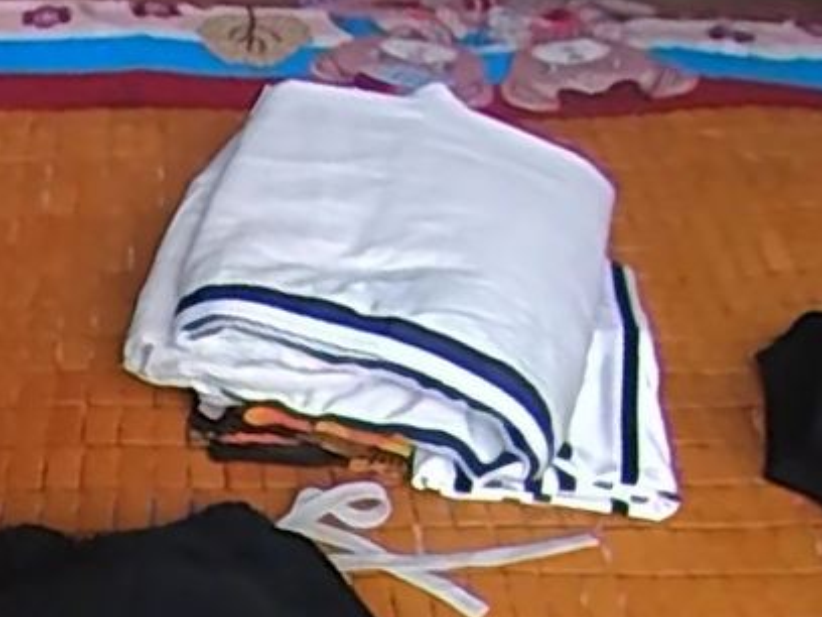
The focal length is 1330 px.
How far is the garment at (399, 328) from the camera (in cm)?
79.8
